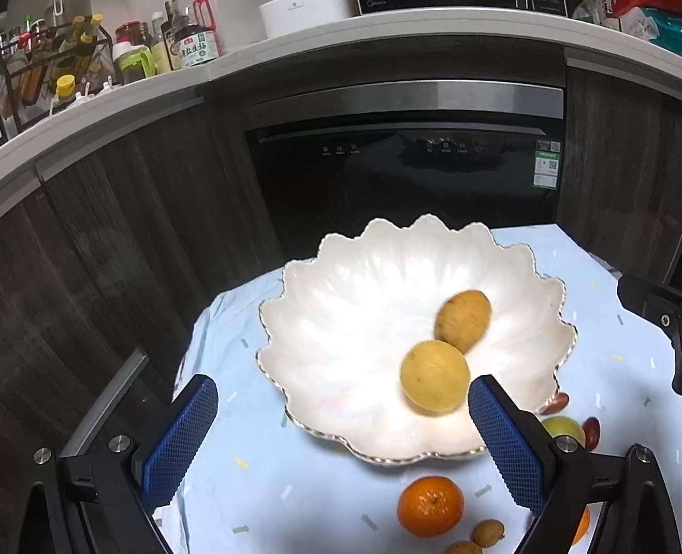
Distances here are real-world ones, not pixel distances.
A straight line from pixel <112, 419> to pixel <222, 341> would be 0.28 m long.
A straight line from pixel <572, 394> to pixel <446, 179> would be 0.40 m long.
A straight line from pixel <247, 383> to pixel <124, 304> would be 0.28 m long.
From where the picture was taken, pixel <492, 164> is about 0.46 m away.
